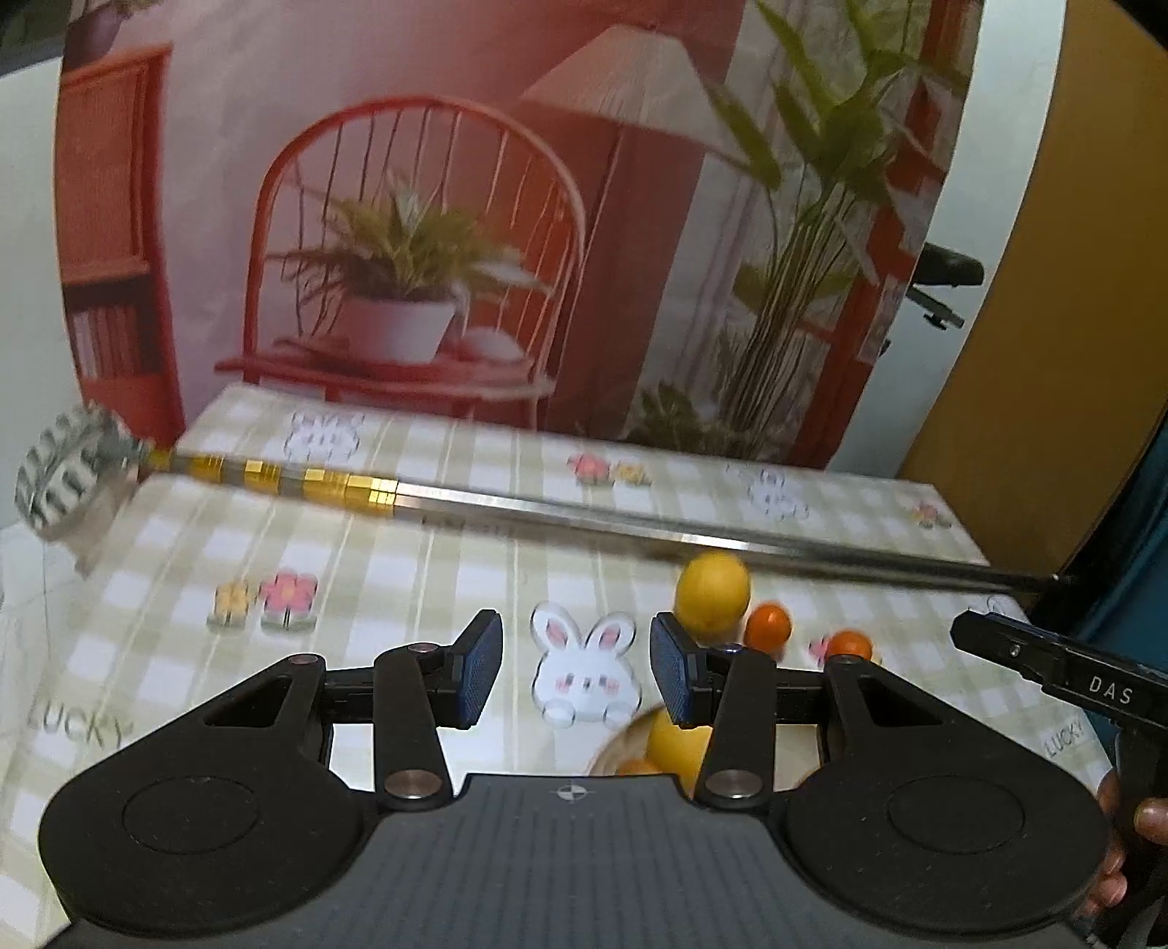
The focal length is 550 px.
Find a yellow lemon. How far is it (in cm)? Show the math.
Location: (712, 598)
Edges: (676, 591), (748, 603)
Apparent size = sqrt((748 - 676)**2 + (603 - 591)**2) = 73 px
Actual size ~ 5.2 cm
Distance from the camera = focal length * actual size / apparent size = 550 * 5.2 / 73 = 39.2 cm
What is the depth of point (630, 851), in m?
0.049
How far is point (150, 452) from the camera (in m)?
0.378
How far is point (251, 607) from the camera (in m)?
0.313
